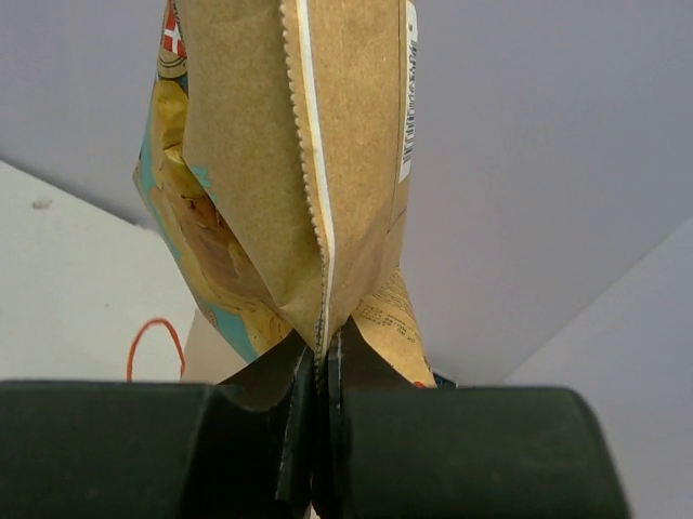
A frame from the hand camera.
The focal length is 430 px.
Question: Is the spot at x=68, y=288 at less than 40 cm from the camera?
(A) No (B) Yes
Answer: (A)

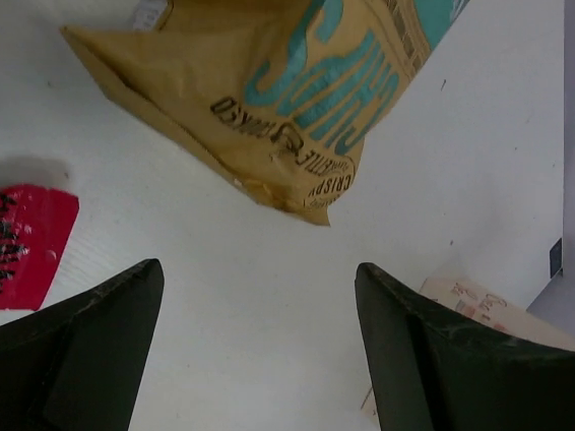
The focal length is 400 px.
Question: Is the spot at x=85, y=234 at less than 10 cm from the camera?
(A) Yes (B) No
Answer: (B)

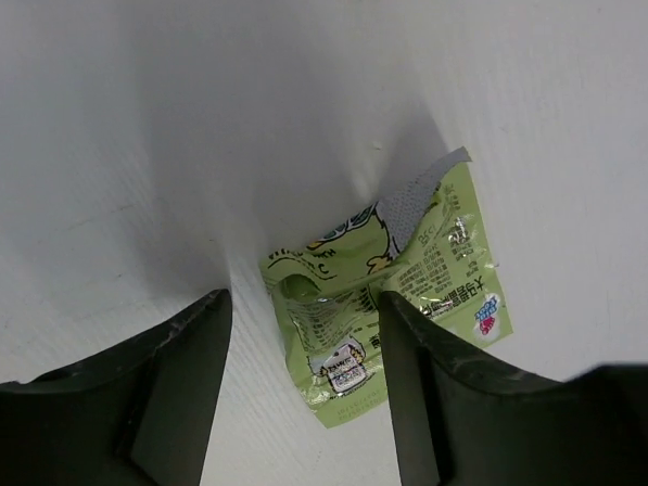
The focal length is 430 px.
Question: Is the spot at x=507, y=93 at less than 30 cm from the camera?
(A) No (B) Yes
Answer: (B)

